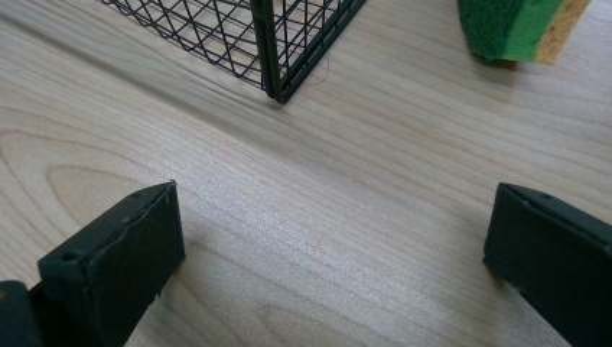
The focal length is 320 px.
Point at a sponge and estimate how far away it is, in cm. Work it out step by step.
Pixel: (518, 25)
Opposite edges: (464, 32), (569, 32)
Size in pixels = 569 - 464 = 105 px
Physical size ~ 3.7 cm
Distance from the camera = focal length * physical size / size in pixels = 320 * 3.7 / 105 = 11.3 cm
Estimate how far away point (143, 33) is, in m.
0.14
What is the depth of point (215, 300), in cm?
9.0
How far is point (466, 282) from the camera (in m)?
0.09
